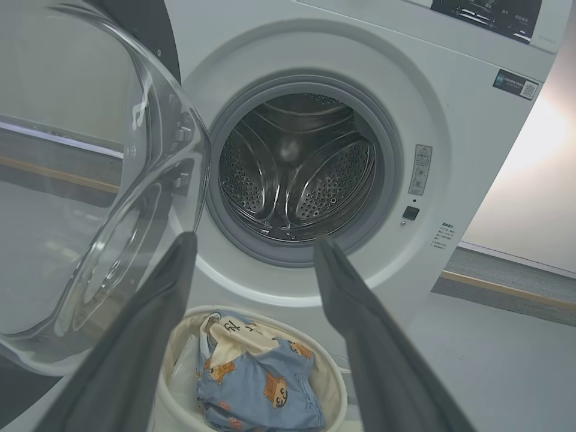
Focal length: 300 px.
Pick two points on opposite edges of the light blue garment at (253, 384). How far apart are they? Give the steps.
True span ≈ 18.5 cm
Edge pixels: (197, 384), (309, 385)
Span in the image = sqrt((309 - 197)^2 + (385 - 384)^2) = 112 px
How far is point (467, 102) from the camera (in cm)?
42.7
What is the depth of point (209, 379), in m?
0.456
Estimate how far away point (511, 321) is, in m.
1.181
